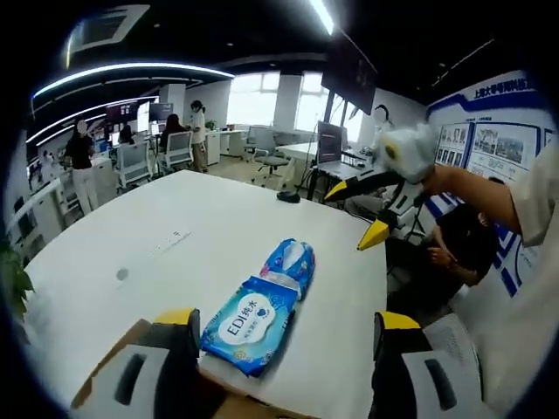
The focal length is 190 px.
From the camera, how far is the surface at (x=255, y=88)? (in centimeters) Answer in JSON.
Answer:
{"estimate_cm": 380.5}
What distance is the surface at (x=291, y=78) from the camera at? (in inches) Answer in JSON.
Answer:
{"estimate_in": 135.9}
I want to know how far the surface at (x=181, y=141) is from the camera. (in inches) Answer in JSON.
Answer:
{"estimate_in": 88.8}
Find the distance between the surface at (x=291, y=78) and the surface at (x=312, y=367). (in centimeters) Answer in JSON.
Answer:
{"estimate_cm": 507.4}
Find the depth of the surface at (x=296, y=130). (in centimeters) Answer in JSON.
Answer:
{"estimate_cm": 408.6}
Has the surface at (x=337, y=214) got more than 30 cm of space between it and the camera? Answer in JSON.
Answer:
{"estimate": true}
